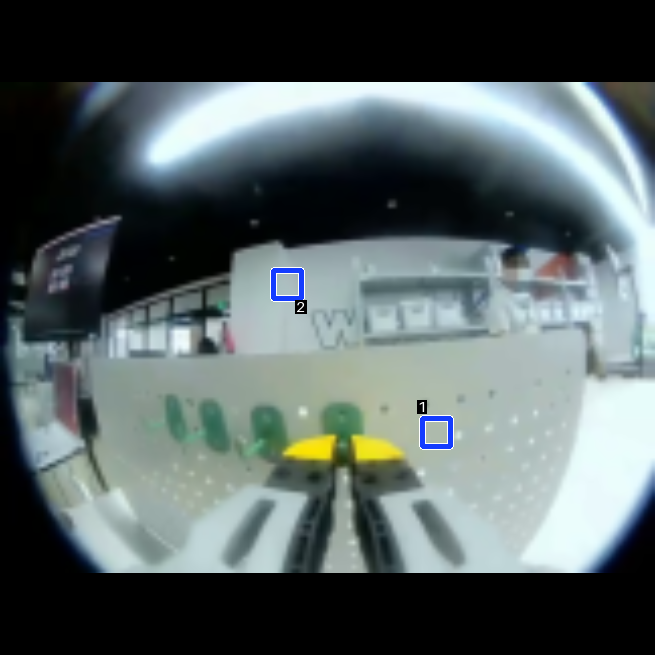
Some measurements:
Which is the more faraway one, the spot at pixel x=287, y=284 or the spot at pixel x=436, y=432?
spot at pixel x=287, y=284
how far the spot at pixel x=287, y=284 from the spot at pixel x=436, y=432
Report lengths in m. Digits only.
2.86
